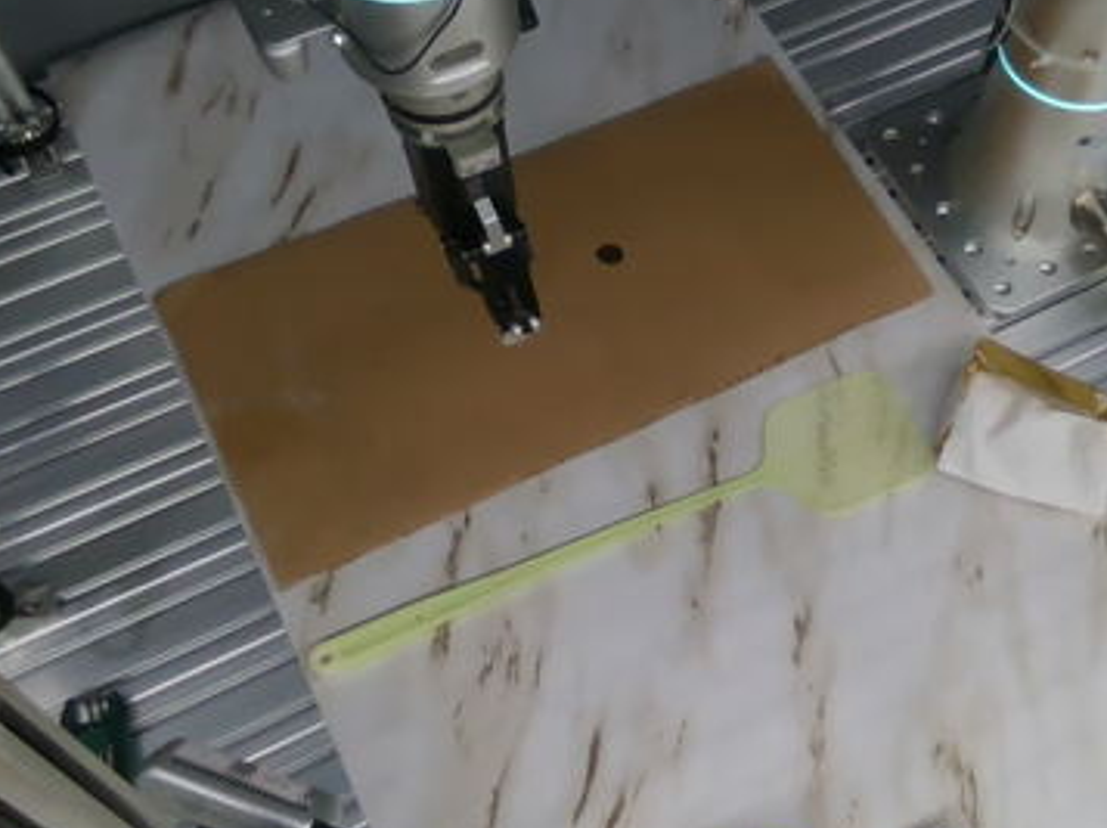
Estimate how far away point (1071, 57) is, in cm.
104.4
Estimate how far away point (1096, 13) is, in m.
1.004
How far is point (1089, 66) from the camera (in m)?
1.047
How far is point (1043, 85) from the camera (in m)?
1.078
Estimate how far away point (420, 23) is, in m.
0.701
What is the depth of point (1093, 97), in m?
1.076
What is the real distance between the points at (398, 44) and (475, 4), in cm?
4.4
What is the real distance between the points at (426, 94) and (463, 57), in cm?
3.0
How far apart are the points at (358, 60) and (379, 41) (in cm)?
3.0
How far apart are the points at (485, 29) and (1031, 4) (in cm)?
47.6
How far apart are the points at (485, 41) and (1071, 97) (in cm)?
52.1
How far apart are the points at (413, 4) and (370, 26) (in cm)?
3.2
